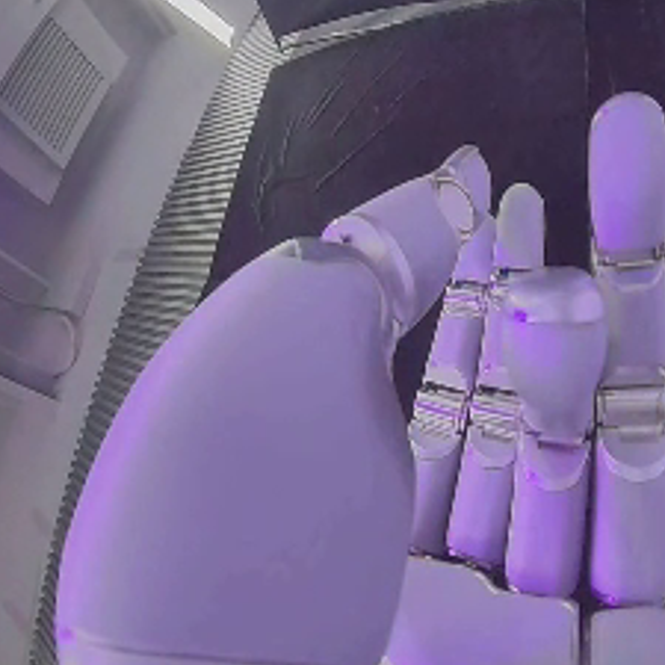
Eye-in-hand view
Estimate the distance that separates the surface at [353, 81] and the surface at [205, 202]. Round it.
~2 ft.
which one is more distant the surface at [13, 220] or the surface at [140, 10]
The surface at [140, 10].
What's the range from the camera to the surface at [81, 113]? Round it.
~5 ft.
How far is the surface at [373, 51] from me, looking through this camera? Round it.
~4 ft.
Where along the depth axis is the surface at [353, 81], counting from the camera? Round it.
~4 ft.
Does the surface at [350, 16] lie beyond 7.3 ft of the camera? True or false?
False.
